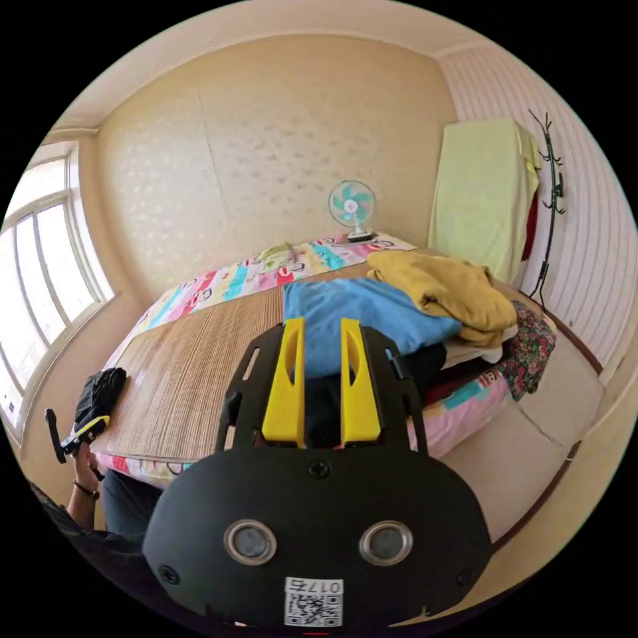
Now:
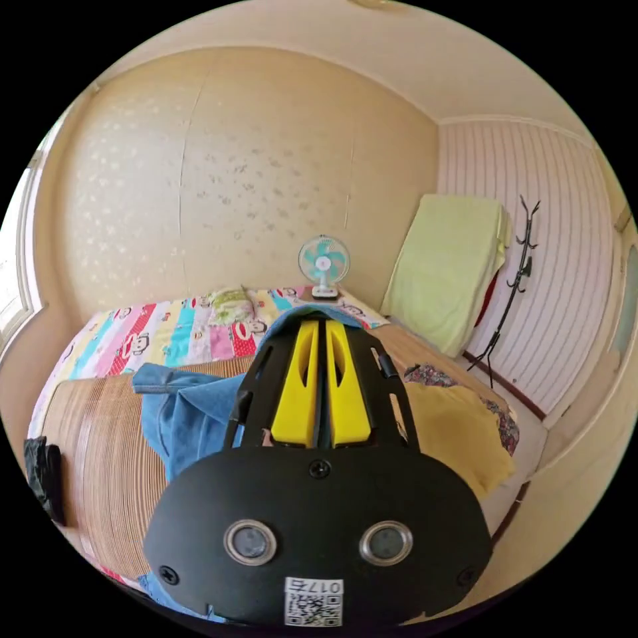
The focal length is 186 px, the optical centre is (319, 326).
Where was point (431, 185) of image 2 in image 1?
[451, 114]
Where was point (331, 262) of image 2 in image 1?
[358, 203]
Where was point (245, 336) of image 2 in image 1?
[286, 273]
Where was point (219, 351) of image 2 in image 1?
[265, 286]
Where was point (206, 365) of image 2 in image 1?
[254, 294]
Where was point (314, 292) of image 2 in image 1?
[350, 236]
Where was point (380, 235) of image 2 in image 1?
[408, 173]
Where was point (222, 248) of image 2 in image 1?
[263, 213]
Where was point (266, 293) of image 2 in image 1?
[307, 245]
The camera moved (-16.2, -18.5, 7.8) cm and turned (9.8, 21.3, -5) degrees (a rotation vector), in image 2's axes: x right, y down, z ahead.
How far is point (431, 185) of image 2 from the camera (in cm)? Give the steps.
In image 1: (451, 114)
Lens distortion: too large to triangulate
Depth ≈ 118.9 cm
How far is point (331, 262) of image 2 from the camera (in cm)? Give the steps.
In image 1: (358, 203)
Lens distortion: too large to triangulate
Depth ≈ 99.5 cm
